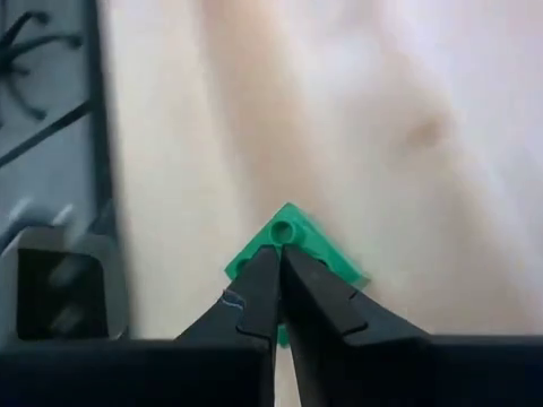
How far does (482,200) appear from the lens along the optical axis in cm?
10.9

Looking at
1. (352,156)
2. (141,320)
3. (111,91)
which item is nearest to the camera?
(352,156)

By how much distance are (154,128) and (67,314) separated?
0.298 ft

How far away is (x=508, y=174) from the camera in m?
0.108

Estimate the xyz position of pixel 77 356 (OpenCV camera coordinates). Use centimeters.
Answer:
(-1.8, 1.4, 3.3)

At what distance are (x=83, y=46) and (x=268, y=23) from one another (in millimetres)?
130

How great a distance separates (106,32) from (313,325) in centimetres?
21.4

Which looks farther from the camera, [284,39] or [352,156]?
[284,39]

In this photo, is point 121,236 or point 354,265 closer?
point 354,265

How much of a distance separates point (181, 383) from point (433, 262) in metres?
0.094

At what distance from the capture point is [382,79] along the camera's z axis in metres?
0.131

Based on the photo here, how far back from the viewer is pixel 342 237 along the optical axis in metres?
0.123

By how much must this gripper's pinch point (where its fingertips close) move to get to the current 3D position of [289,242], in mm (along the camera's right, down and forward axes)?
(1, -6, 7)

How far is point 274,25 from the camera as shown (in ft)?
0.517

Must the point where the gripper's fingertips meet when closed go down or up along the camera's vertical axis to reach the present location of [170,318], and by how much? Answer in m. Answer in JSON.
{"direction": "down", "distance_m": 0.028}

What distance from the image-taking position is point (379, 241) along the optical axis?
118 millimetres

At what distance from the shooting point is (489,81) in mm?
116

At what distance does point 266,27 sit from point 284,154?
0.061 metres

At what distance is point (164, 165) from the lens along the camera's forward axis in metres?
0.165

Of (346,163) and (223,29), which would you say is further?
(223,29)

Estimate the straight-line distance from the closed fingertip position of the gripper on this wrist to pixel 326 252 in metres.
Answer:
0.014

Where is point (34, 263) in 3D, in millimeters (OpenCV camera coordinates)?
(-83, 21, 123)

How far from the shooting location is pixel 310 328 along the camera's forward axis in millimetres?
77

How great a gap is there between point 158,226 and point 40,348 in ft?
0.419

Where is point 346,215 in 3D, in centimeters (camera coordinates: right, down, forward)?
(2.5, 0.4, 12.5)

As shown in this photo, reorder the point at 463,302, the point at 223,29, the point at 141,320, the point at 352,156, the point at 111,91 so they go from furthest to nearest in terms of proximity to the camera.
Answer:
the point at 111,91, the point at 223,29, the point at 141,320, the point at 352,156, the point at 463,302

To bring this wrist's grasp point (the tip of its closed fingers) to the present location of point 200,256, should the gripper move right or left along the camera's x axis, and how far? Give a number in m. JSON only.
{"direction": "left", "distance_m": 0.033}
